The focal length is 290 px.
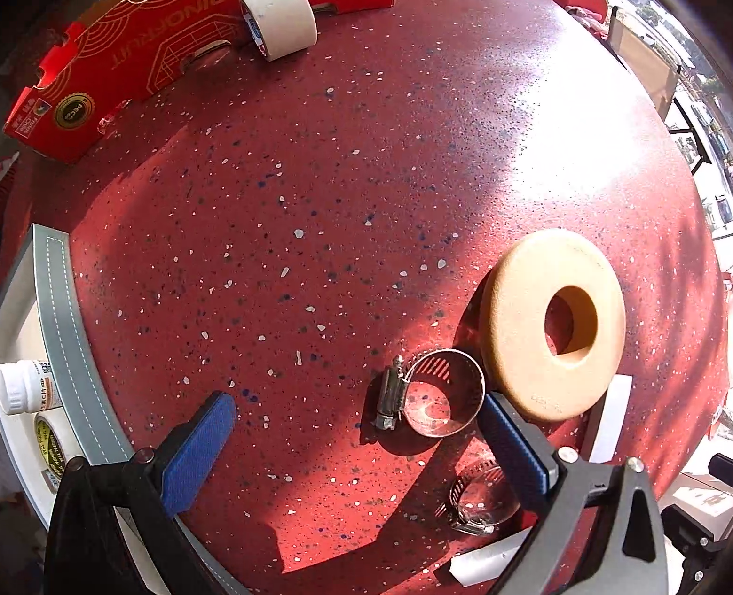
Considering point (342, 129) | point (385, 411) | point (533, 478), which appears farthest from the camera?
point (342, 129)

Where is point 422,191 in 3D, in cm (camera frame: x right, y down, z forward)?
(2.5, -4.7, 12.0)

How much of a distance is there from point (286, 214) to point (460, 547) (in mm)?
191

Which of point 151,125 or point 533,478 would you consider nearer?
point 533,478

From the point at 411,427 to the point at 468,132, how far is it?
0.467ft

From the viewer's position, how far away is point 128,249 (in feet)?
0.382

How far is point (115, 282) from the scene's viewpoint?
115mm

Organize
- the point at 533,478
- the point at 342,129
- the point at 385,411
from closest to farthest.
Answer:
the point at 533,478
the point at 385,411
the point at 342,129

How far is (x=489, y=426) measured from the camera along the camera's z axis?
0.093m

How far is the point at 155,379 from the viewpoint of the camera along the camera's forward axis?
0.364ft

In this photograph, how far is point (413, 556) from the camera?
4.11 inches

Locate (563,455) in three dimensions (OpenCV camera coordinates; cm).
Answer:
(5.9, 4.6, 6.1)

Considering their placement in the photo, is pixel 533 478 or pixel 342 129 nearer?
pixel 533 478

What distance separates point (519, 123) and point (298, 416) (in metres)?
0.188

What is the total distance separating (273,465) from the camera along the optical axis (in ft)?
0.357

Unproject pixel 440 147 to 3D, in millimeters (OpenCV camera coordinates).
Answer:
(36, -72, 122)

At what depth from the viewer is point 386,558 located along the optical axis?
0.342ft

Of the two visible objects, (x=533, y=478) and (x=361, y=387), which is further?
(x=361, y=387)

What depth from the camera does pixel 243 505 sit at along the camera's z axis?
0.106m

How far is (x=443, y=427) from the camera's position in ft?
0.359

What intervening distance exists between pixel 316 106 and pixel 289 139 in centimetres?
2.5

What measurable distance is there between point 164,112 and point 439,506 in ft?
0.912

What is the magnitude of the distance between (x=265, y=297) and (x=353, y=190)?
0.059 m
